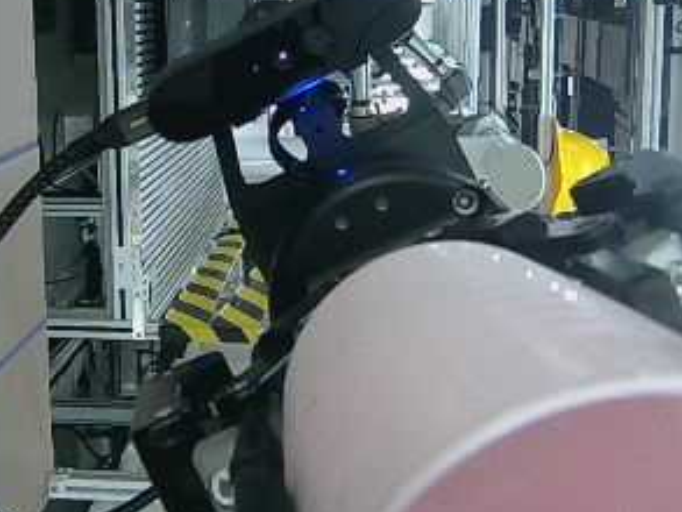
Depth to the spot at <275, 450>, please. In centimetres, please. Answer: 19 cm.
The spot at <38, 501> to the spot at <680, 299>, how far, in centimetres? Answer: 134 cm.
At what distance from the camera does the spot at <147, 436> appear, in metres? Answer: 0.23 m.
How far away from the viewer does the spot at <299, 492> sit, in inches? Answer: 6 in.
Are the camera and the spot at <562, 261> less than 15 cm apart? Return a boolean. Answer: False
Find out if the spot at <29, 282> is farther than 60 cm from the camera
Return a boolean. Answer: True
